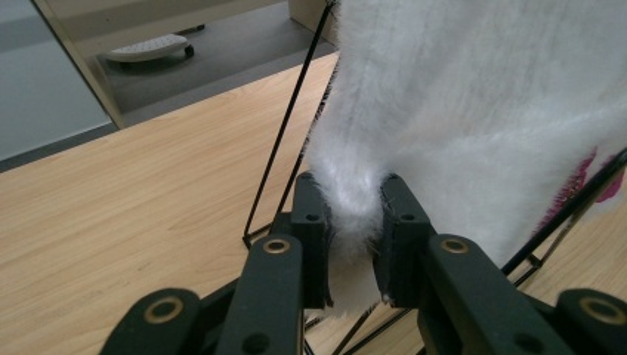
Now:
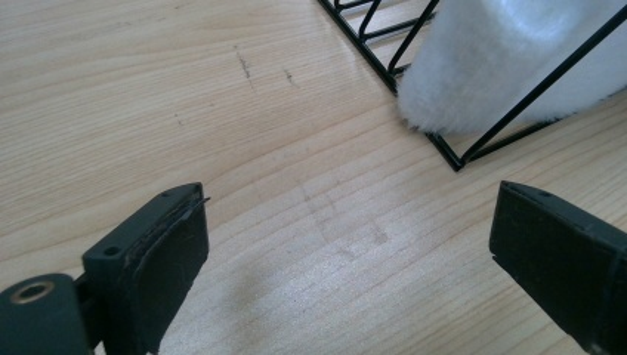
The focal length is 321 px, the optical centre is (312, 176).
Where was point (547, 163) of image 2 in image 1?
out of view
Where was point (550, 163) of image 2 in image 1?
out of view
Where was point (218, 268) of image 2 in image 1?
out of view
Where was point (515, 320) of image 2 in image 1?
out of view
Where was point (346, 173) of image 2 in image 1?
out of view
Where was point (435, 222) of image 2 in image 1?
out of view
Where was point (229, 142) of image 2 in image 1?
out of view
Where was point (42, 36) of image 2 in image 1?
[28, 315]
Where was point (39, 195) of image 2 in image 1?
out of view
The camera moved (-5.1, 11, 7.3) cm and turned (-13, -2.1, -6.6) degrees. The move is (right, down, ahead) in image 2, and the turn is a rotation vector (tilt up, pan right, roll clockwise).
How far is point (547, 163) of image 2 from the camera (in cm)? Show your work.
Same point in image 1: out of view, so can't triangulate
Estimated depth ≈ 15.0 cm
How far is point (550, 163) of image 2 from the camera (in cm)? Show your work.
Same point in image 1: out of view, so can't triangulate
Estimated depth ≈ 14.9 cm
